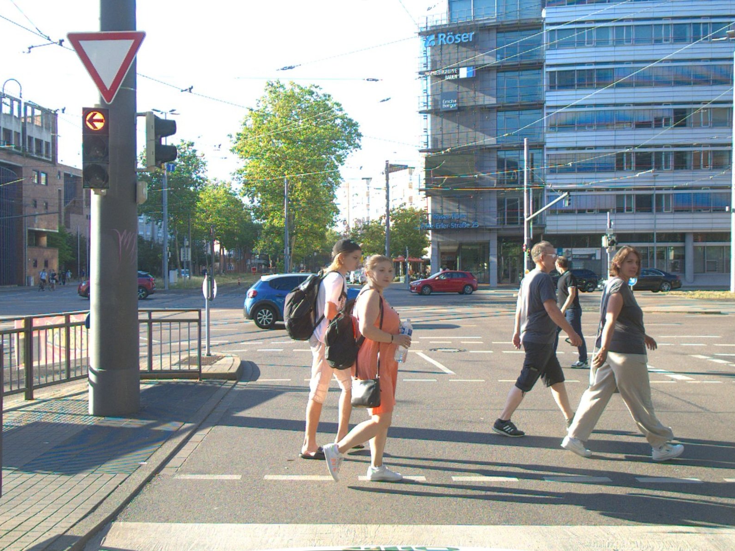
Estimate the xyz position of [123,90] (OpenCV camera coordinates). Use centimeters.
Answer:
(-262, -190, 794)

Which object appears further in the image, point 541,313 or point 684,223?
point 684,223

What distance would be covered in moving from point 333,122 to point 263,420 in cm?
6848

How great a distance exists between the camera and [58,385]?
1017cm

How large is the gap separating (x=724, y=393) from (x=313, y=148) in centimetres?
6019

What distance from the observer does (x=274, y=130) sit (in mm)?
65559

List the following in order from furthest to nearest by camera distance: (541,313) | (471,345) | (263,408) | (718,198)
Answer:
(718,198)
(471,345)
(263,408)
(541,313)

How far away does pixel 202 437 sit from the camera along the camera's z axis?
22.8 ft

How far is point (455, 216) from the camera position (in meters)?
63.4

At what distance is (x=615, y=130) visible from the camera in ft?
198

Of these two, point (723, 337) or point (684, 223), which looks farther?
point (684, 223)

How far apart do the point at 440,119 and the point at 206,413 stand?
59.5m

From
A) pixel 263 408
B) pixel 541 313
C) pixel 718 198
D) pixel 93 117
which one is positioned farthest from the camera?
pixel 718 198

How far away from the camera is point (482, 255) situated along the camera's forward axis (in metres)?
69.1

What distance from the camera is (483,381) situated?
10584mm

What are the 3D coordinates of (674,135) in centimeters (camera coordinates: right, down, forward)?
(2475, -1077, 5990)

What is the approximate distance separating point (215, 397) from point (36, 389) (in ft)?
7.11

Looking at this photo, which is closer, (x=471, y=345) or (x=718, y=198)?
(x=471, y=345)

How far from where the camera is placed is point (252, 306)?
20.5 m

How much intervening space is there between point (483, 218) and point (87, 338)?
55.8 m

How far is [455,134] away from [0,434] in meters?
61.3

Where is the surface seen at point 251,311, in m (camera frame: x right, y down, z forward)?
(-3.21, 0.95, 20.59)

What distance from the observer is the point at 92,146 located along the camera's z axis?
7.59 metres
